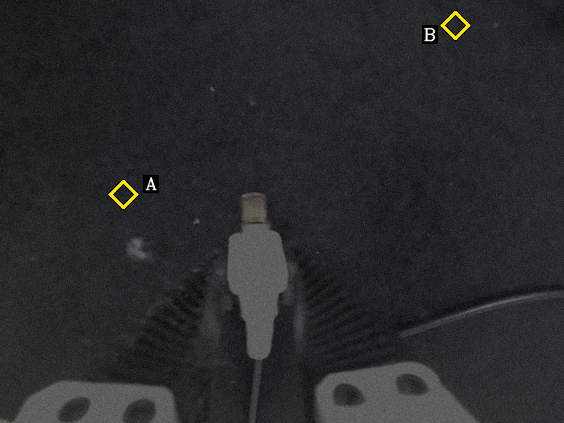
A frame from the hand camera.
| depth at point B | 10.6 cm |
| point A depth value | 10.6 cm |
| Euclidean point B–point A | 9.8 cm |
